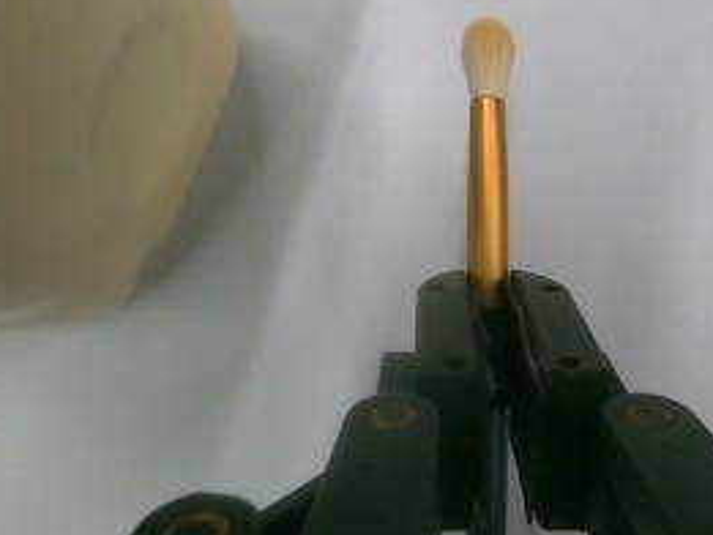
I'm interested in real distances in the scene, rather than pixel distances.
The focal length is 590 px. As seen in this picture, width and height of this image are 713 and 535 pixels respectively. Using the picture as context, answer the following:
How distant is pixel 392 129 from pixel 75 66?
0.08m

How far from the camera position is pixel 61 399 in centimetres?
13.2

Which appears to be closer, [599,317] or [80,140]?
[80,140]

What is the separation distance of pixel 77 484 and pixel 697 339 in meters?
0.14

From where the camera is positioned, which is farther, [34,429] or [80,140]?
[34,429]

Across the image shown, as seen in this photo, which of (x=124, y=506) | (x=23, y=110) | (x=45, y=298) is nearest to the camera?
(x=23, y=110)

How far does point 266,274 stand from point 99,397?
4.3 cm

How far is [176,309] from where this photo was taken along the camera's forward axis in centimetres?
13.5

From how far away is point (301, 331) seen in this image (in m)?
0.14

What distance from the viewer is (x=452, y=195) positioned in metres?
0.14

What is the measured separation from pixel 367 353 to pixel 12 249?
0.07m

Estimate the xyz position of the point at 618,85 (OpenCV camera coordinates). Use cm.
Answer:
(6.6, -4.6, 14.3)

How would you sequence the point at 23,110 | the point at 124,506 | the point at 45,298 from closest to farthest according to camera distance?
1. the point at 23,110
2. the point at 45,298
3. the point at 124,506

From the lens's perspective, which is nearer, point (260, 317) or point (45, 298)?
point (45, 298)

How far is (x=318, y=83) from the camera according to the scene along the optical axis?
142 mm

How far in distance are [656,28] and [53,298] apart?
14.9 centimetres

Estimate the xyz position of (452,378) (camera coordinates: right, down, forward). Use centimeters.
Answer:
(1.1, 1.3, 6.8)

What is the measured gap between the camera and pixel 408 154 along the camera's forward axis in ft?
0.46

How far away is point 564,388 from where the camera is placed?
0.07m

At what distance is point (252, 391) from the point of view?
0.13 metres

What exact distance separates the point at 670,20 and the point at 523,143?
0.05 metres

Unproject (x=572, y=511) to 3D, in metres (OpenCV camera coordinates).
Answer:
(0.026, 0.030, 0.069)

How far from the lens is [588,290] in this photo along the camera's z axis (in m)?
0.14
